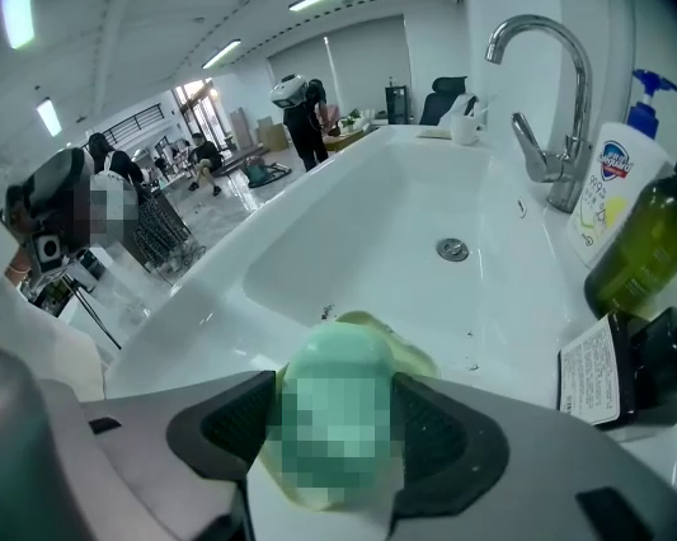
between the point at x=304, y=187 and the point at x=296, y=125 which is further from camera
The point at x=296, y=125.
the depth at the point at x=313, y=259?
32.0 cm.
Taking the drain @ x=454, y=252 as the reference, how far behind it is the point at x=355, y=151 in depth?
9.7 cm.
Let me check the distance from the point at x=313, y=259 to the drain @ x=454, y=252.
26.9 cm.
What's the depth of the point at x=459, y=253 in this frame?
33.9 cm.
Find the distance between the point at x=320, y=264 and the camera.
32.8 cm.
If I'm looking through this camera, how far away is the point at x=320, y=210?
34.2 cm.
Compute the norm of the vector from the point at x=296, y=125 to the point at x=355, y=151.
195.5 cm.
